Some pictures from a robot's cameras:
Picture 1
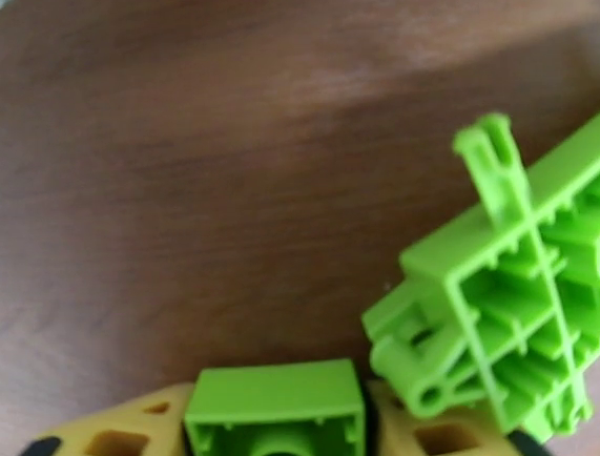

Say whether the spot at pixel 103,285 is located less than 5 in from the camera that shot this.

Yes

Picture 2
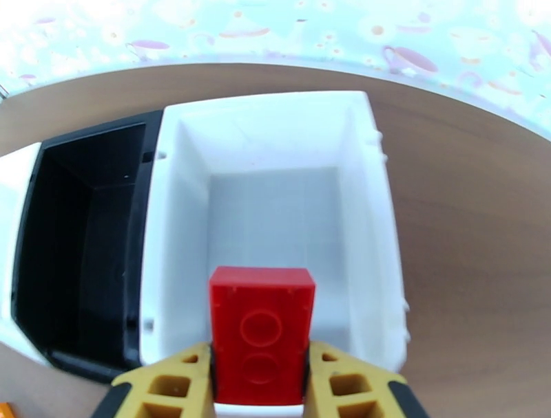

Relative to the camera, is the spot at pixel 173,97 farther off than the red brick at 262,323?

Yes

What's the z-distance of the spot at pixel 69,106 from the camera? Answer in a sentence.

In camera coordinates, the spot at pixel 69,106 has a depth of 11.7 in.

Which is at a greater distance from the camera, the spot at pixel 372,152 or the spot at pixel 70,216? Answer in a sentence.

For the spot at pixel 372,152 versus the spot at pixel 70,216, the deeper object is the spot at pixel 70,216.

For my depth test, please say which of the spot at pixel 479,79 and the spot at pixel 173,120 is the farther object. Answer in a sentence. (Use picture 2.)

Of the spot at pixel 479,79 and the spot at pixel 173,120, the one sitting further away is the spot at pixel 479,79.

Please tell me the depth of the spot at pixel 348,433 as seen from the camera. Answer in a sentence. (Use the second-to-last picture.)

The range from the camera to the spot at pixel 348,433 is 2.9 in.

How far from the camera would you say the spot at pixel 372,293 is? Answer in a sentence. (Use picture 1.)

As far as I can tell, the spot at pixel 372,293 is 3.4 in from the camera.

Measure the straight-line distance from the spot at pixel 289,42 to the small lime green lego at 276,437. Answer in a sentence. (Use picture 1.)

A straight line from the spot at pixel 289,42 to the small lime green lego at 276,437 would be 2.9 in long.

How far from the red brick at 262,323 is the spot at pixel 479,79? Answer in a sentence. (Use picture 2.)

The estimated distance from the red brick at 262,323 to the spot at pixel 479,79 is 13.5 in.

